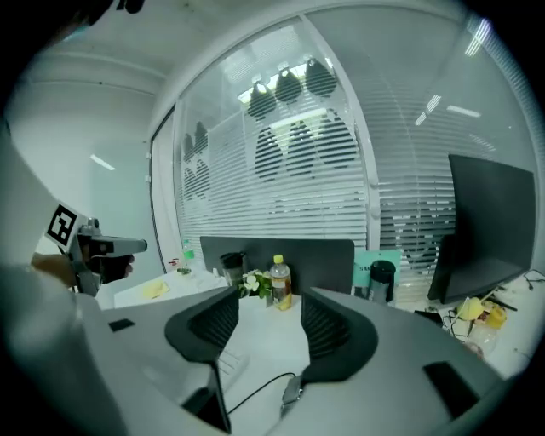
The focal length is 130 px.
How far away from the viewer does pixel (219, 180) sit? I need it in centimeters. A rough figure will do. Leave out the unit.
69
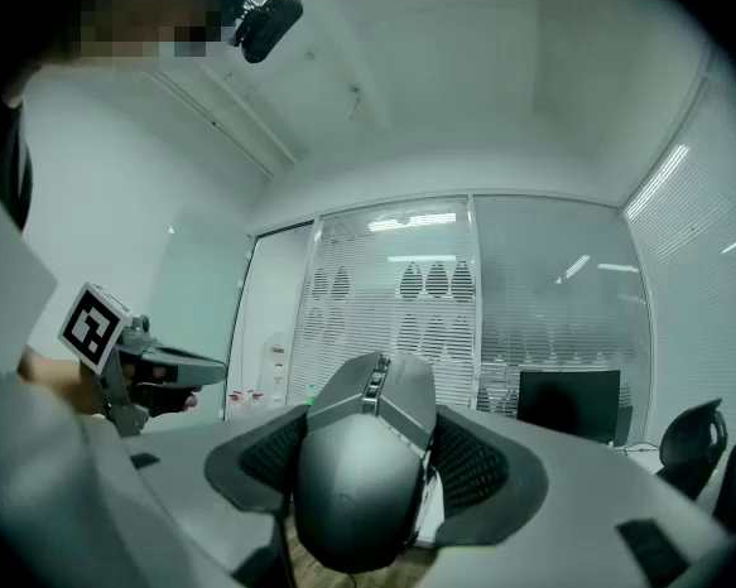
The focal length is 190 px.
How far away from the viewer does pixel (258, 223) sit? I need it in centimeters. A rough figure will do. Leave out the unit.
196
